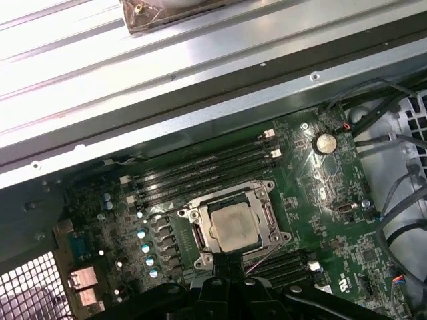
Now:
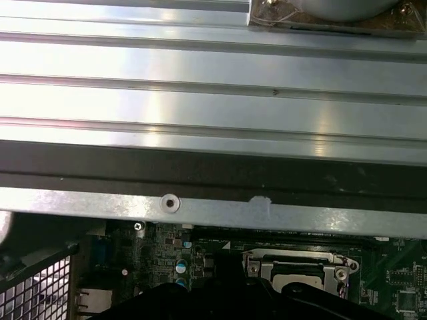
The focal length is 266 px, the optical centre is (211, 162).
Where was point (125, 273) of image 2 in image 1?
[102, 253]
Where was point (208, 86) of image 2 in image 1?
[118, 93]
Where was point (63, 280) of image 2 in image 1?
[52, 269]
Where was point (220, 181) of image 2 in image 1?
[55, 145]
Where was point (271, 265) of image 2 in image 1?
[206, 206]
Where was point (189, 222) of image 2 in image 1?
[49, 172]
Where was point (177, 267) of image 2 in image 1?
[139, 234]
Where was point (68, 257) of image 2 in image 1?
[49, 252]
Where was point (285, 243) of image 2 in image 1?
[213, 187]
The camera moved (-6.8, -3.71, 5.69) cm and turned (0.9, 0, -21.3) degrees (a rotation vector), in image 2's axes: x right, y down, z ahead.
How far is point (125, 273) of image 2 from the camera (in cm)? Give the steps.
Same point in image 1: (102, 253)
Lens distortion: small
Corrected for the turn = (102, 253) rotated by (-0.9, 0, 21.3) degrees = (75, 211)
Disparity in y = 211 - 273 = -62 px
Pixels from centre = 211 - 162 = 49 px
Depth = (focal length * move down - pixels from centre * move ahead) / disparity = (266 * (-3.71) - 49 * 5.69) / (-62) = (-986.86 - 278.81) / (-62) = -1265.67 / (-62) = 20.4 cm
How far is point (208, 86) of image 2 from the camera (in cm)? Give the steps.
Same point in image 1: (118, 93)
Lens distortion: small
Corrected for the turn = (118, 93) rotated by (-0.9, 0, 21.3) degrees = (149, 68)
Disparity in x = 149 - 208 = -59 px
Pixels from centre = 149 - 211 = -62 px
Depth = (focal length * move right - pixels from centre * move ahead) / disparity = (266 * (-6.8) - (-62) * 5.69) / (-59) = (-1808.8 - (-352.78)) / (-59) = -1456.02 / (-59) = 24.7 cm
